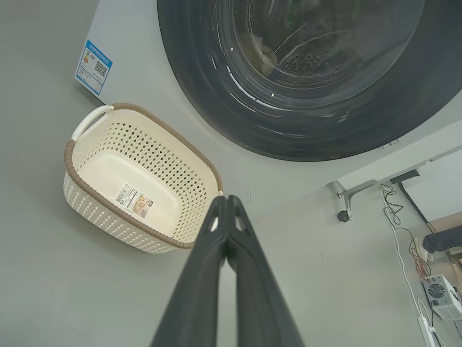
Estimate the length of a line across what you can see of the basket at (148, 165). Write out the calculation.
Physical size ≈ 23.8 cm
Opposite edges: (104, 231), (173, 130)
Apparent size = √((173 - 104)² + (231 - 130)²) = 122 px
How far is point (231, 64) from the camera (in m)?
0.429
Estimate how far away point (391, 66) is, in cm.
35.7
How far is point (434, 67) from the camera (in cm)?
31.6
